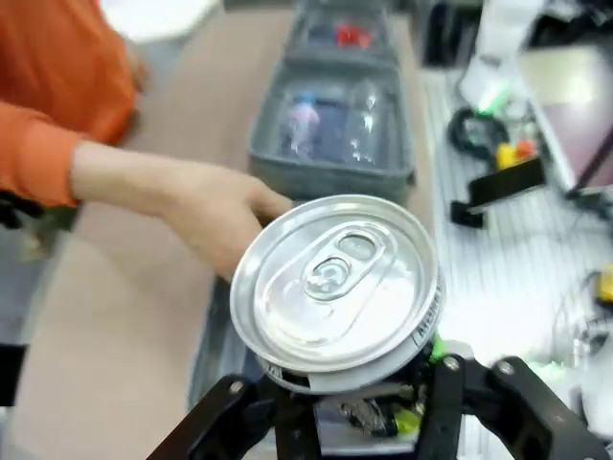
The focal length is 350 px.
Q: Estimate the camera's range to the red can located at (x=351, y=35).
A: 71.2 cm
Q: I'd like the distance from the camera to the point at (x=397, y=337).
A: 8.1 cm
Q: Which lies at a shorter distance from the camera: the point at (x=11, y=319) or the point at (x=83, y=330)?
A: The point at (x=83, y=330)
Q: How far back from the lens is the point at (x=346, y=372)?
A: 8.2 cm
